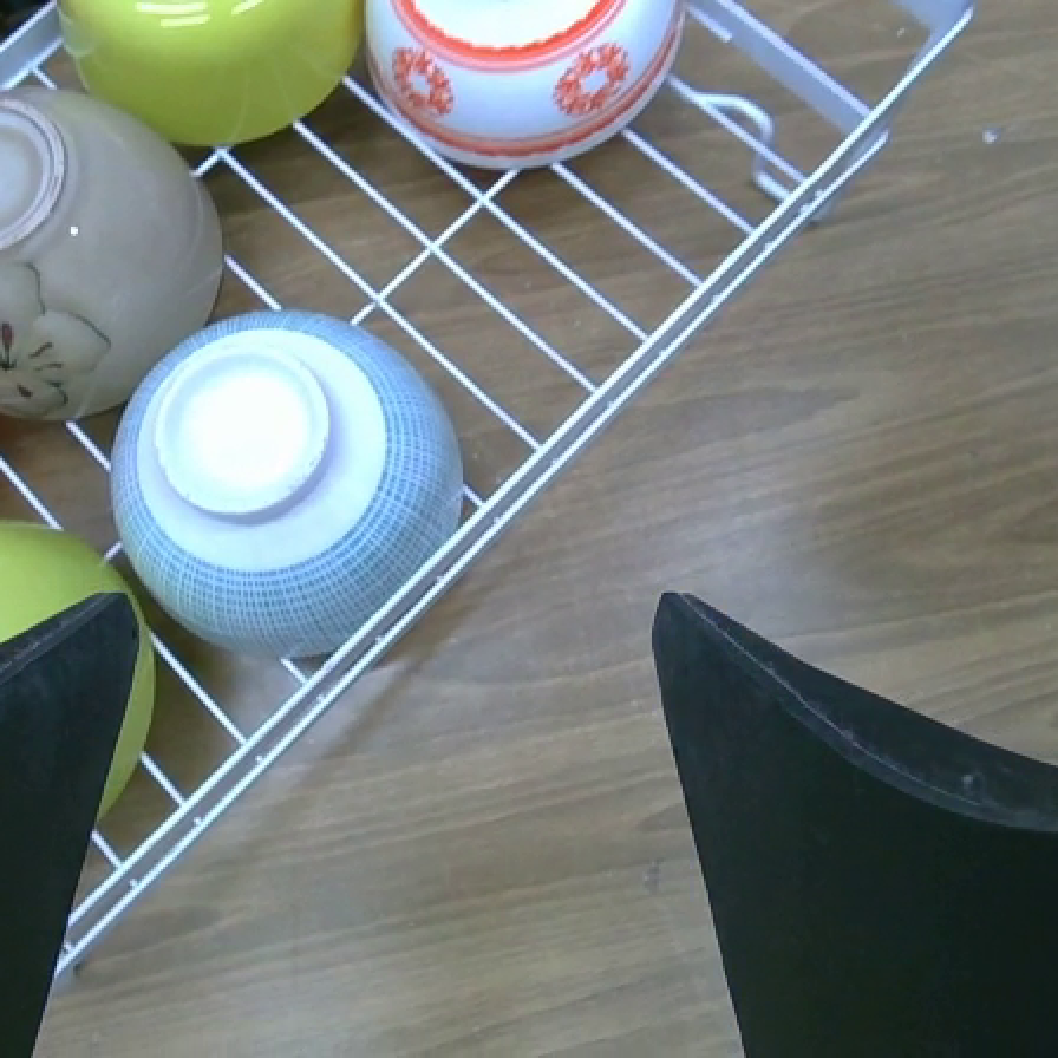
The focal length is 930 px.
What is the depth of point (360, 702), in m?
0.329
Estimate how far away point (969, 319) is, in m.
0.345
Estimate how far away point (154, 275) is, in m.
0.288
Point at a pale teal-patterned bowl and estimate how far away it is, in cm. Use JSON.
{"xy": [286, 461], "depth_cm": 24.5}
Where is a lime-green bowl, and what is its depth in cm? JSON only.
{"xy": [218, 31], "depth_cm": 29.7}
